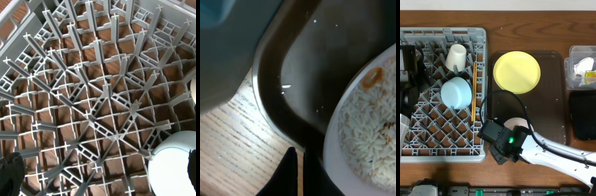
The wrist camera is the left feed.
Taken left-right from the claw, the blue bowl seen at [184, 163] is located 4.2 centimetres to the right.
